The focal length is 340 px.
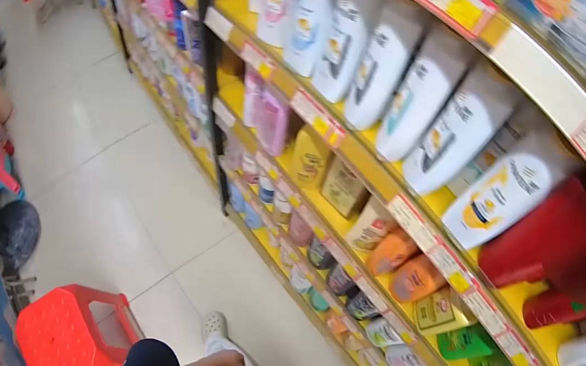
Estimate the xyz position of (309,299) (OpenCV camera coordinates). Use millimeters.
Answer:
(59, 429, 1191)

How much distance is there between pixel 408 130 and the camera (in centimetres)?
40.0

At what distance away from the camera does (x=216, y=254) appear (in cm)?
139.0

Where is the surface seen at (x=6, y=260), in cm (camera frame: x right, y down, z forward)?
(-139.5, 31.8, 116.0)

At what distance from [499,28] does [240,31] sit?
18.61 inches

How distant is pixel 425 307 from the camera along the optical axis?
570 millimetres

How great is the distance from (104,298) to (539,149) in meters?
1.302

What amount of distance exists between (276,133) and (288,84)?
17.6 cm

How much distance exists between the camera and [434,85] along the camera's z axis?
332 millimetres

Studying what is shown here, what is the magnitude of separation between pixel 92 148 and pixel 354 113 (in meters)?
1.699

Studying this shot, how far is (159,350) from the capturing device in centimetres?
31.4

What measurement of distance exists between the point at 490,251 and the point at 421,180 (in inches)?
5.33

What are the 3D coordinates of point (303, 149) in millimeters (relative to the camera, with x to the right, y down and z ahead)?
(20, -64, 637)

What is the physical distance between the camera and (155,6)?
0.943m

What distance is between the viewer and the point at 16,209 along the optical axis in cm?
129.8

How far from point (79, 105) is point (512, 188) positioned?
90.28 inches

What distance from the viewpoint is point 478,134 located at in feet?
1.022

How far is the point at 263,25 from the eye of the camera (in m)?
0.526
